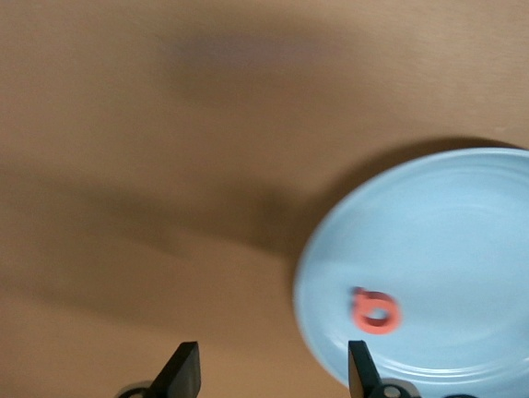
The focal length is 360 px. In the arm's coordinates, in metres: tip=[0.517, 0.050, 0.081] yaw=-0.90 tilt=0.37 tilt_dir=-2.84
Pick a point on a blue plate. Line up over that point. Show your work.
Blue plate: at (472, 235)
Spot straight below the gripper: (297, 258)
Gap right in the image ≈ 0.106 m
Gap up in the image ≈ 0.024 m
Image right, in the arm's axes = (cos(yaw), sin(yaw)) = (cos(-0.90), sin(-0.90)) = (0.622, -0.783)
Image up, in the arm's axes = (-sin(yaw), cos(yaw)) = (0.783, 0.622)
Move = gap right * image right + gap up * image up = 0.106 * (0.622, -0.783) + 0.024 * (0.783, 0.622) = (0.085, -0.068) m
New position = tip + move = (0.517, 0.050) + (0.085, -0.068) = (0.602, -0.018) m
Length of the move = sqrt(0.085^2 + (-0.068)^2) = 0.109 m
Lined up already (within 0.02 m)? 0.109 >= 0.02, so no
